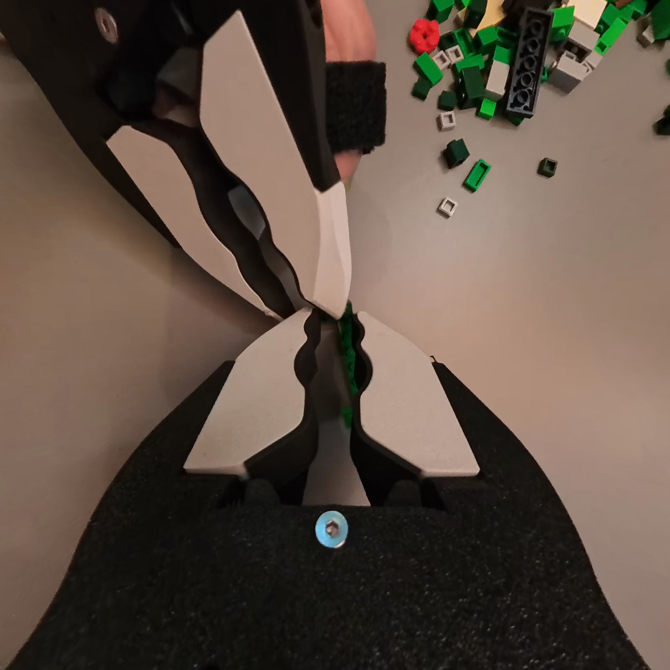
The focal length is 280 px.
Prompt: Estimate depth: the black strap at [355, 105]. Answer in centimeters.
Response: around 8.8 cm

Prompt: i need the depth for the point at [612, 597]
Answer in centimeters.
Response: around 16.5 cm

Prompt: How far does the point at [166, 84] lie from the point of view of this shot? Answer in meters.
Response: around 0.093 m

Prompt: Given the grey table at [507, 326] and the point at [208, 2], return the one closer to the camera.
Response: the point at [208, 2]

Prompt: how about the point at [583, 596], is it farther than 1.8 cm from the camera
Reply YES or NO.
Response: YES

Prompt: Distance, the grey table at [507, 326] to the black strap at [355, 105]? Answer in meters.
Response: around 0.133 m

